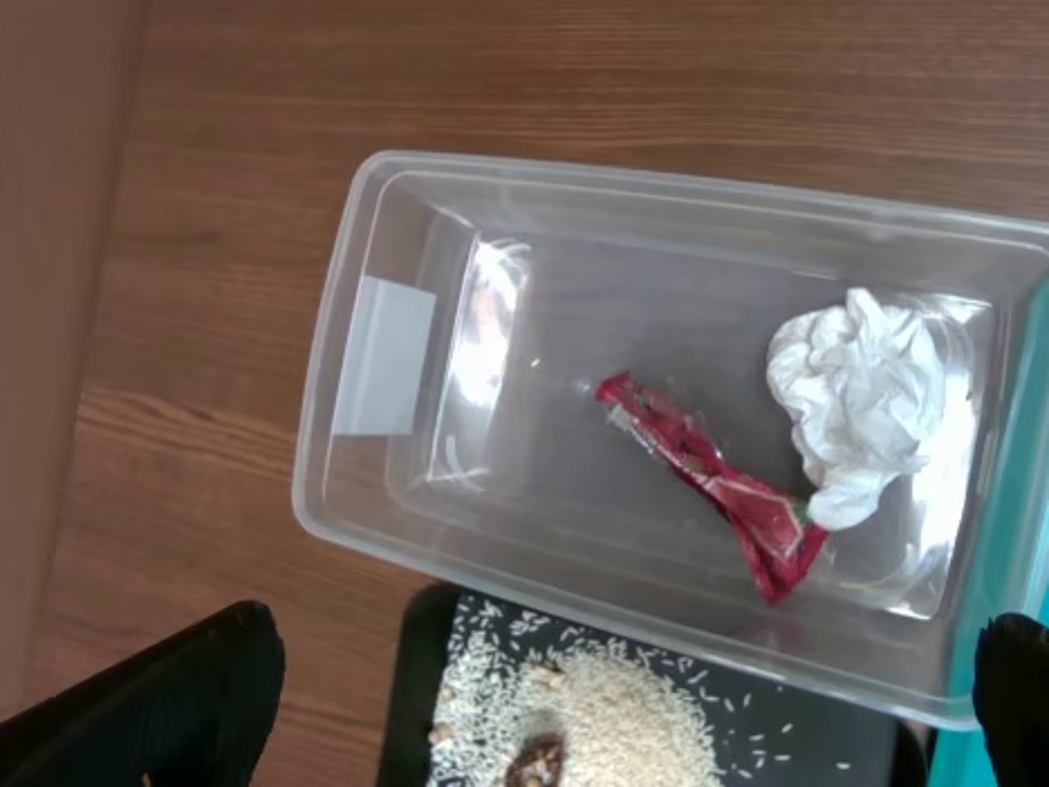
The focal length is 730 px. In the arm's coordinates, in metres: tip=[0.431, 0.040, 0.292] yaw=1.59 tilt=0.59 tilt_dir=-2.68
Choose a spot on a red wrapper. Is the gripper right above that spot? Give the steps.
Red wrapper: at (781, 541)
Where the gripper would land: (781, 494)
Error right in the picture ≈ 0.000 m
Error up in the picture ≈ -0.023 m
Picture right, in the arm's axes = (cos(yaw), sin(yaw)) = (cos(1.59), sin(1.59)) = (-0.019, 1.000)
Picture up, in the arm's axes = (-sin(yaw), cos(yaw)) = (-1.000, -0.019)
Move = error right · picture right + error up · picture up = 0.000 · (-0.019, 1.000) + (-0.023) · (-1.000, -0.019) = (0.023, 0.000) m
Target = tip + move = (0.431, 0.040) + (0.023, 0.000) = (0.454, 0.040) m
Length of the move = √(0.023² + 0.000²) = 0.023 m
Lined up (within 0.02 m)? 0.023 ≥ 0.02, so no
